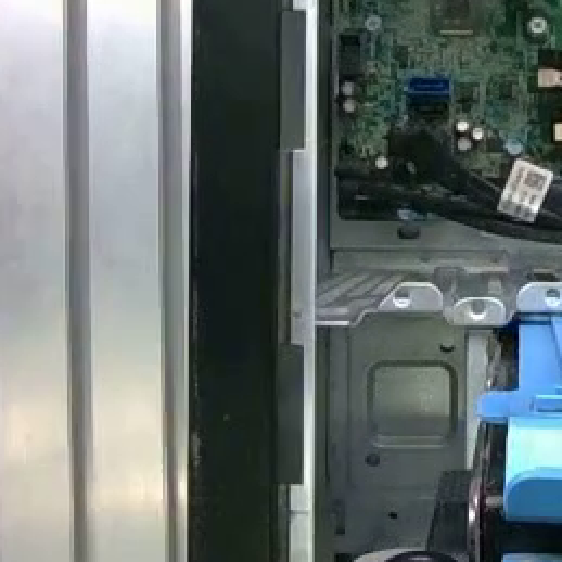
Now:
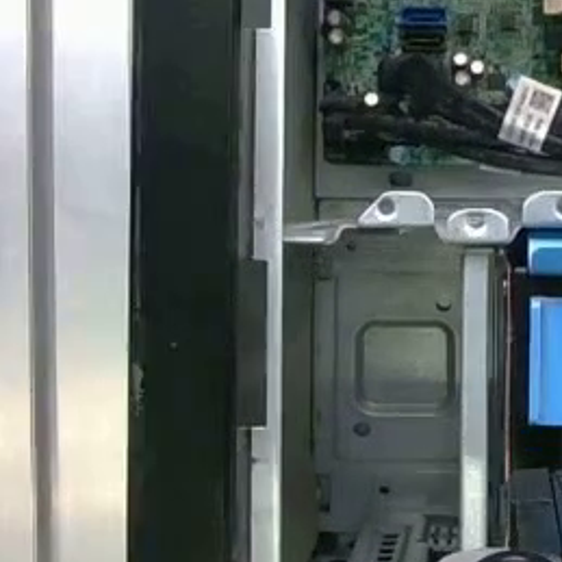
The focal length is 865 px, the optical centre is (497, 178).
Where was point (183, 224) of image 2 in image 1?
[233, 317]
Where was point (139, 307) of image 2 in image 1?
[197, 386]
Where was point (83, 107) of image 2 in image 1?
[116, 167]
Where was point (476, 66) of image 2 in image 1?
[477, 132]
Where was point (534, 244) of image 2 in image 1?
[526, 329]
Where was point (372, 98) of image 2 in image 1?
[382, 162]
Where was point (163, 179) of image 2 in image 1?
[216, 279]
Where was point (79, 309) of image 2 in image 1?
[113, 350]
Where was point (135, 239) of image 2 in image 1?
[193, 330]
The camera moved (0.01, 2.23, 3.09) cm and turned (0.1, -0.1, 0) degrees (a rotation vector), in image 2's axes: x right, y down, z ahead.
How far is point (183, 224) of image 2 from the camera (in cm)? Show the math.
Same point in image 1: (233, 317)
Lens distortion: small
With the camera's turn undone = (233, 317) rotated by (-0.1, 0.1, 0) degrees = (235, 318)
Shift in y = 318 - 224 = 94 px
Pixels from centre = 318 - 178 = 140 px
Depth = (focal length × move down - pixels from centre × move ahead) / shift = (865 × 2.23 - 140 × 3.09) / 94 = (1928.95 - 432.6) / 94 = 1496.35 / 94 = 15.9 cm
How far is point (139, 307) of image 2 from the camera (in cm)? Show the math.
Same point in image 1: (197, 386)
Lens distortion: small
With the camera's turn undone = (197, 386) rotated by (-0.1, 0.1, 0) degrees = (199, 387)
Shift in y = 387 - 307 = 80 px
Pixels from centre = 387 - 178 = 209 px
Depth = (focal length × move down - pixels from centre × move ahead) / shift = (865 × 2.23 - 209 × 3.09) / 80 = (1928.95 - 645.81) / 80 = 1283.14 / 80 = 16.0 cm
